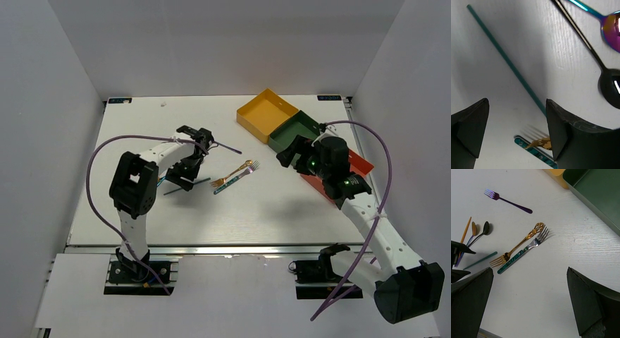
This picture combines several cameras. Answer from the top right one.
the black spoon near (617, 88) distance from fingertips: 11.9 cm
range to the teal chopstick near (506, 60) from gripper tips: 5.2 cm
